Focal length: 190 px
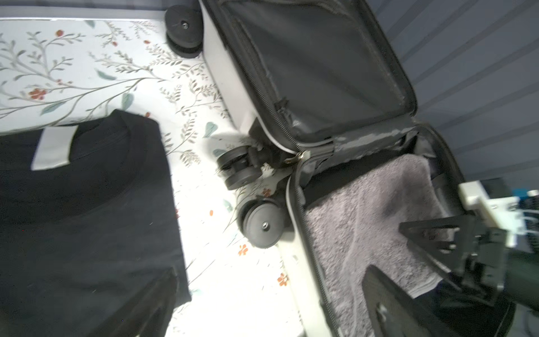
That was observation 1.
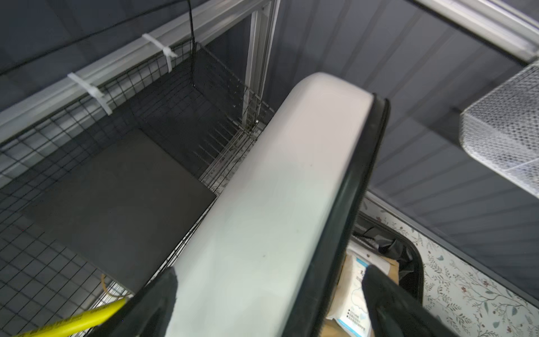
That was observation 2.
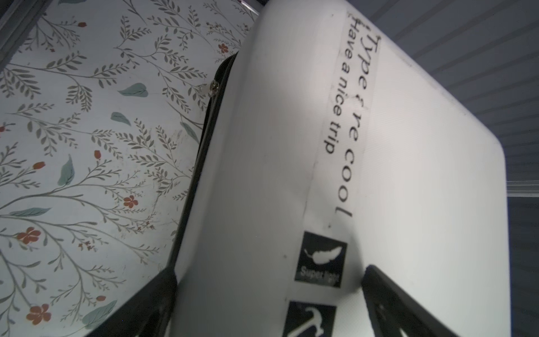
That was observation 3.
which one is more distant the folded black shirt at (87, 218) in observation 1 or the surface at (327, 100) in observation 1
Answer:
the surface at (327, 100) in observation 1
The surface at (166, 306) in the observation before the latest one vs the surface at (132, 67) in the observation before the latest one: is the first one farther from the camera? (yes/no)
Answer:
No.
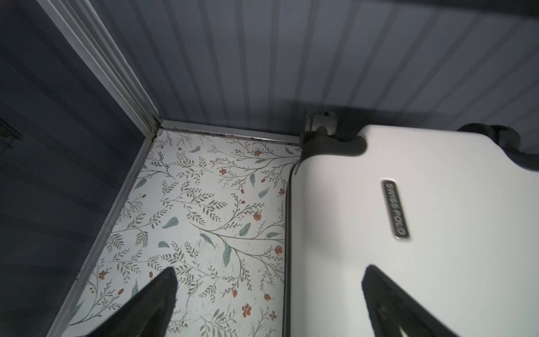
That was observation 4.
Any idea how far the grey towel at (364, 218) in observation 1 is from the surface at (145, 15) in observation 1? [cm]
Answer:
I'd say 48.8cm.
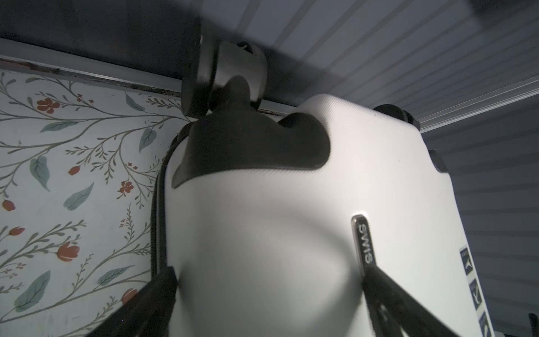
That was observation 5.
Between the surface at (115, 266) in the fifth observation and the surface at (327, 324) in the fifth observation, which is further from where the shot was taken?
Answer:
The surface at (115, 266) in the fifth observation is deeper.
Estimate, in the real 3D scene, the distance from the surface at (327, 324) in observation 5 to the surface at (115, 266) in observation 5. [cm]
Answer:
approx 23.2cm
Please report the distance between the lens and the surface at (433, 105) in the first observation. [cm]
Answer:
Maybe 41.9cm.
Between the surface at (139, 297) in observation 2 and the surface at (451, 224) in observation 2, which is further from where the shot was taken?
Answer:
The surface at (451, 224) in observation 2 is more distant.
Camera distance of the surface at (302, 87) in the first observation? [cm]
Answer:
Approximately 29.2cm.
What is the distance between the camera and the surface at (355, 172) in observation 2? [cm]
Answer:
The surface at (355, 172) in observation 2 sits about 15.9cm away.
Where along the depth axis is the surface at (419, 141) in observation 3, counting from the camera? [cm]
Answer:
Its depth is about 11.9cm.
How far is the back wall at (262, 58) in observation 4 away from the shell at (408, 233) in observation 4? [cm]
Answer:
Roughly 33.2cm in a straight line.
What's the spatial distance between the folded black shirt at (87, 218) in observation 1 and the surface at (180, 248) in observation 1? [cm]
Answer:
Just about 10.2cm.
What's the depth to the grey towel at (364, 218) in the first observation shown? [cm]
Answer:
Around 29.6cm.
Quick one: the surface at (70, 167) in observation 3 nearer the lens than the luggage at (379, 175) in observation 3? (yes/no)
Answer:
No.
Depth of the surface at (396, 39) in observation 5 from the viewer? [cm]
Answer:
Close to 29.2cm.
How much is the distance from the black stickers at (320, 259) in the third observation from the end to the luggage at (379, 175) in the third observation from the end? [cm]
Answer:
About 5.5cm apart.
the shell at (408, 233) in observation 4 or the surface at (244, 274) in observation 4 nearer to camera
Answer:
That's the shell at (408, 233) in observation 4.
